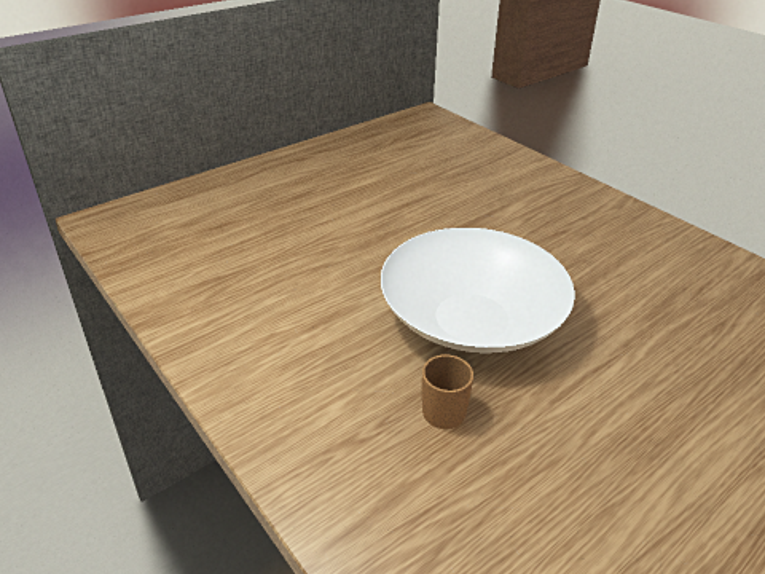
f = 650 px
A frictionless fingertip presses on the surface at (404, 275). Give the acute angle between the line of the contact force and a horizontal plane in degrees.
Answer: 49
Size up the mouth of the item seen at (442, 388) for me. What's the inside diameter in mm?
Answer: 51
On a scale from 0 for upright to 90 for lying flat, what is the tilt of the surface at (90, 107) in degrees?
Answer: 0
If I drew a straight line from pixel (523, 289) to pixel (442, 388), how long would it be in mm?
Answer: 218
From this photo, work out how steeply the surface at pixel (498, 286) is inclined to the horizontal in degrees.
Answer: 30
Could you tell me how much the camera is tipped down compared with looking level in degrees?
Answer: 38
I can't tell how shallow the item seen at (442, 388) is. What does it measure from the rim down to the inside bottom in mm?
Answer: 58
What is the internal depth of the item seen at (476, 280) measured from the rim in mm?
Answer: 63
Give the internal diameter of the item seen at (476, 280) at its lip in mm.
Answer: 248
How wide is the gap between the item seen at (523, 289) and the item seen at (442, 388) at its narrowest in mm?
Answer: 18
